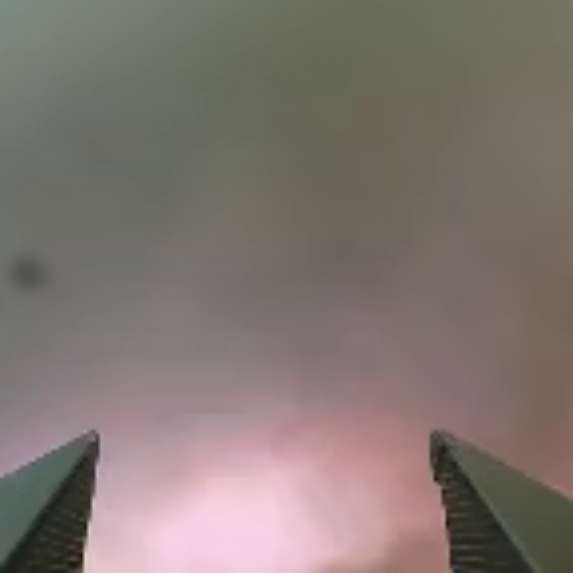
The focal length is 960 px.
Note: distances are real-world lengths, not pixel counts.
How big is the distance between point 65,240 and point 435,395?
7.46 inches

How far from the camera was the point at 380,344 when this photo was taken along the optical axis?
0.456m

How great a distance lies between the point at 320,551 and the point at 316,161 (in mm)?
184

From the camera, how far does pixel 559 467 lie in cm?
44.8

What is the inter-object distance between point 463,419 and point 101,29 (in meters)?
0.254

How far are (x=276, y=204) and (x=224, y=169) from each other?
0.099 ft

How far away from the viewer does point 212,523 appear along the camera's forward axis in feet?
1.437

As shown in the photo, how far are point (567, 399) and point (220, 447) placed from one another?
0.537 ft

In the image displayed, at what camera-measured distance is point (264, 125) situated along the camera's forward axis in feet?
1.525

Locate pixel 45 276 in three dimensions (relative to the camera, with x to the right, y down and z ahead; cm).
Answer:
(-11.4, -0.5, 44.7)

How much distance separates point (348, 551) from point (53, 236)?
7.90 inches

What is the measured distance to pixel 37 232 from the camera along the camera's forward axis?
0.449 metres

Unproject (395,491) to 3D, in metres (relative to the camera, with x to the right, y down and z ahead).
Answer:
(0.050, 0.095, 0.443)

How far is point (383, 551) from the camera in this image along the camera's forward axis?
438 millimetres

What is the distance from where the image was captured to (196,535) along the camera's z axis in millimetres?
437

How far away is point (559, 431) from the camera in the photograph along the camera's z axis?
0.451 meters

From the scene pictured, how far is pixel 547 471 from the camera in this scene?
44.8 centimetres

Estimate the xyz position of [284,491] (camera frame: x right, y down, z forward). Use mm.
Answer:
(-1, 95, 442)
